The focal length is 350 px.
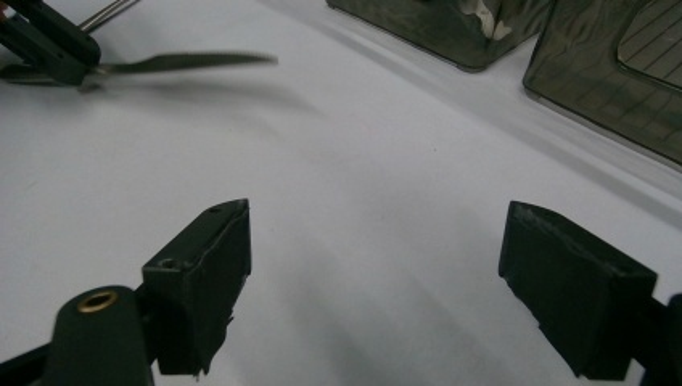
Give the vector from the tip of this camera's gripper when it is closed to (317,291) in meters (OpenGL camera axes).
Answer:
(-0.018, -0.031, -0.021)

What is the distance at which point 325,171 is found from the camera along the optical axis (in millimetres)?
171

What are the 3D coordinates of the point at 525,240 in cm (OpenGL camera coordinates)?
(4.6, -1.2, -8.7)

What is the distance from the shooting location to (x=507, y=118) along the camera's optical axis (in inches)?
7.12

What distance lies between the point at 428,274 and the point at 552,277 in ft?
0.20

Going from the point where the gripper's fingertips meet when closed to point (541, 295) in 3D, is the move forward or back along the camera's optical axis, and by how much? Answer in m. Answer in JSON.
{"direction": "back", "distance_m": 0.031}

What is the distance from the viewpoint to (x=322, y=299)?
13.1 cm

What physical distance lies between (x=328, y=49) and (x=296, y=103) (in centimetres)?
6.0

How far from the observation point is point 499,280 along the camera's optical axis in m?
0.13

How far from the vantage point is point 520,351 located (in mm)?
114

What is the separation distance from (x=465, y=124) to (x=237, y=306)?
0.14 metres

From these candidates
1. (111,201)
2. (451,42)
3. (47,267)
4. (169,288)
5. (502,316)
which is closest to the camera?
(169,288)

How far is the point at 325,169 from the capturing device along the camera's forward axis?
17.1 centimetres

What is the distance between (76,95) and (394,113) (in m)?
0.22

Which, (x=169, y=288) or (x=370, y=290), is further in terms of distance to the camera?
(x=370, y=290)

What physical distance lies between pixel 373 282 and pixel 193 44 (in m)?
0.23

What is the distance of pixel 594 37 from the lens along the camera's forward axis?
0.15 metres

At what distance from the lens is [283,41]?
0.828ft

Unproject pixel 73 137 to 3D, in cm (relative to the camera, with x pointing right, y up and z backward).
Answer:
(-16.1, 3.3, -20.8)

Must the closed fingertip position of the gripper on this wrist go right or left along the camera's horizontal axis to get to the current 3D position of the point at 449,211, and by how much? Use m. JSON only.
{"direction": "right", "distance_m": 0.038}

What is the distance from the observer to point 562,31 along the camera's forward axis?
6.22 inches

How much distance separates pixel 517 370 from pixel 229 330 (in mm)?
98

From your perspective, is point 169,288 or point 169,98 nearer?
point 169,288

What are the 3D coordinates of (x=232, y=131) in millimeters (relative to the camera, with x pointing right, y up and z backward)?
(-61, 35, -196)

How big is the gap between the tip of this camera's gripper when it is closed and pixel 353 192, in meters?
0.05

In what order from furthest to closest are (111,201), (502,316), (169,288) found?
1. (111,201)
2. (502,316)
3. (169,288)

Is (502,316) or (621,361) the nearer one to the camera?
(621,361)
